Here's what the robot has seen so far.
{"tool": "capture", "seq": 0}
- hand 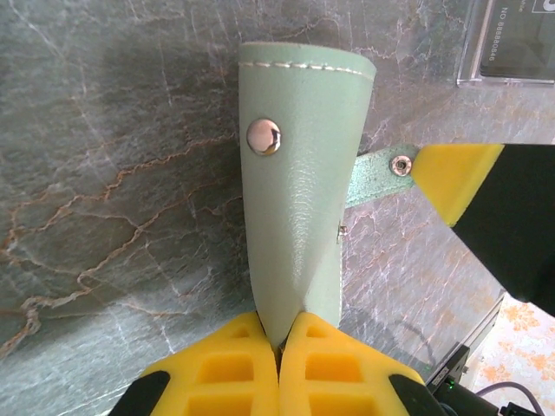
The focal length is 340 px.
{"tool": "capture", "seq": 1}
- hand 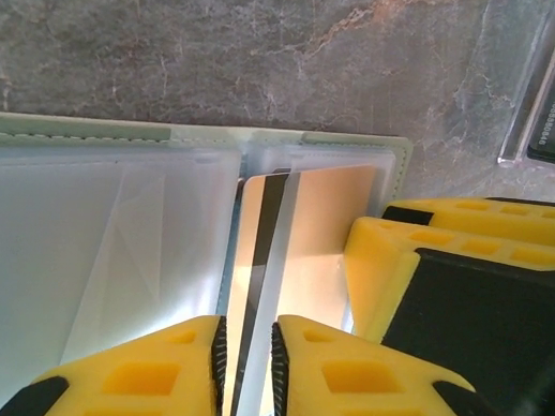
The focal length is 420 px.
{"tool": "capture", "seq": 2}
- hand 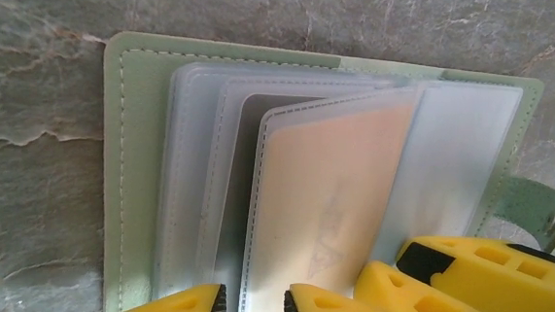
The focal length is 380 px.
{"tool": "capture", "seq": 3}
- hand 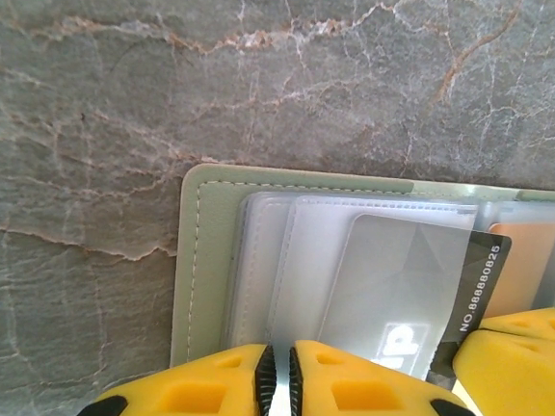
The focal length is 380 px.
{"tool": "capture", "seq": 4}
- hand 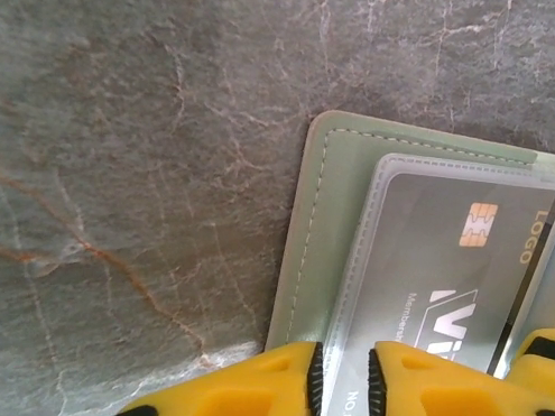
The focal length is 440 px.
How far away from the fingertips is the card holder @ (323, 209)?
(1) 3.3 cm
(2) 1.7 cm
(1) 3.3 cm

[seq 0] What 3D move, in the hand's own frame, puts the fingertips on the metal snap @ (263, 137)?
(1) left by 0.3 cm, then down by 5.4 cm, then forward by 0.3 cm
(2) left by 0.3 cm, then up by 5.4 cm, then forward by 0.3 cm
(2) left by 0.3 cm, then up by 5.4 cm, then forward by 0.3 cm

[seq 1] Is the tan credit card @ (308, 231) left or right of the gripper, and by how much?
Right by 1.7 cm.

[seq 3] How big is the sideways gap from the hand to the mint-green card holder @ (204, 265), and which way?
Left by 1.6 cm.

